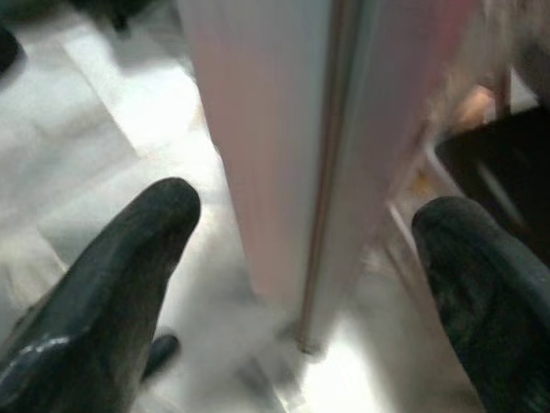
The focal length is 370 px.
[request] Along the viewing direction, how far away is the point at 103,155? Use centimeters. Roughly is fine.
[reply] Close to 102 cm.
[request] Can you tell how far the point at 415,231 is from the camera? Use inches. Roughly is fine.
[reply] It's 4 in away.
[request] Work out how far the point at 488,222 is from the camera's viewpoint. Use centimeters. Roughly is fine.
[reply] About 8 cm.
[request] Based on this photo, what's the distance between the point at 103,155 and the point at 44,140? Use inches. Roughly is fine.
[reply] Somewhere around 8 in.
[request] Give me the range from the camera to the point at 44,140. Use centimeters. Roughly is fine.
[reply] It's about 106 cm away.
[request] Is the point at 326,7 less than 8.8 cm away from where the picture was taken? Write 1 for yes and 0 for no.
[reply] 0
